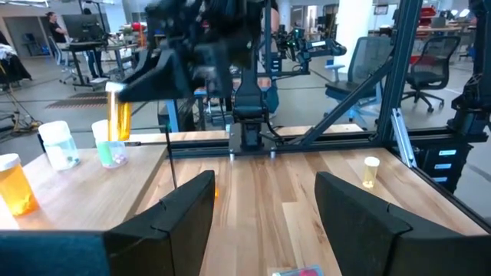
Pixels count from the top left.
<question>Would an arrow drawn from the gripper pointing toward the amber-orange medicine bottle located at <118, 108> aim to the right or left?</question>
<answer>left</answer>
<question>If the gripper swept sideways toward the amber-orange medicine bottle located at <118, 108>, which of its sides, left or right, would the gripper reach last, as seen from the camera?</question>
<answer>left</answer>
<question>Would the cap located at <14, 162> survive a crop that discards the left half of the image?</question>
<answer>no</answer>
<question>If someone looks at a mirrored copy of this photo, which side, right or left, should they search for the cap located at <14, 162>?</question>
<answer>right</answer>
